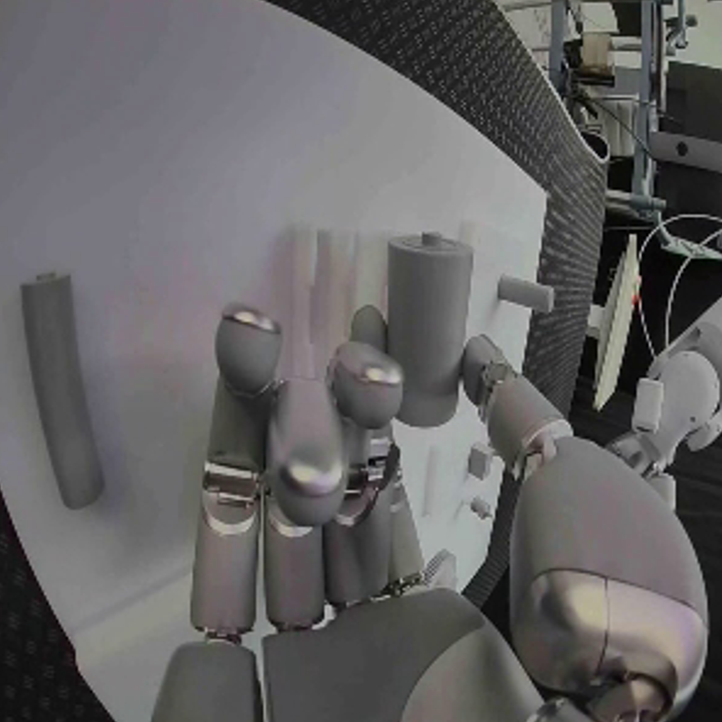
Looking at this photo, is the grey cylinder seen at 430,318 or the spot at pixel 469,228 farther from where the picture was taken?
The spot at pixel 469,228 is further.

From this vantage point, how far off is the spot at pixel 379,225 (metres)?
About 0.150 m from the camera.

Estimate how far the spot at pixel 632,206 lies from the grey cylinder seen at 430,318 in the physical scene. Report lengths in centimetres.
That's roughly 121.8 cm.

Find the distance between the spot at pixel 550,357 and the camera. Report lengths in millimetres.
The camera is 398 mm from the spot at pixel 550,357.

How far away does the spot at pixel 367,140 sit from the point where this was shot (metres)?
It's roughly 0.135 m from the lens.

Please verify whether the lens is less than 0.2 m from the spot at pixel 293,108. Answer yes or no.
yes

